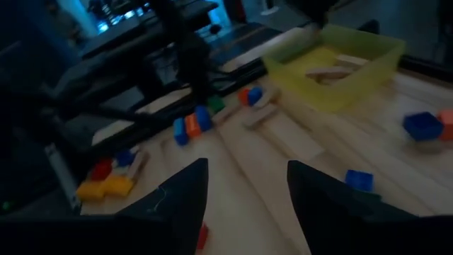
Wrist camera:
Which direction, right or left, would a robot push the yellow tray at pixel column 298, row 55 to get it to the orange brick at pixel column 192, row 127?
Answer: Left
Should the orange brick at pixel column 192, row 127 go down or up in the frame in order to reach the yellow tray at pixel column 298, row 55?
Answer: Up
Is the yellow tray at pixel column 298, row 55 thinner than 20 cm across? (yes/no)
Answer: No
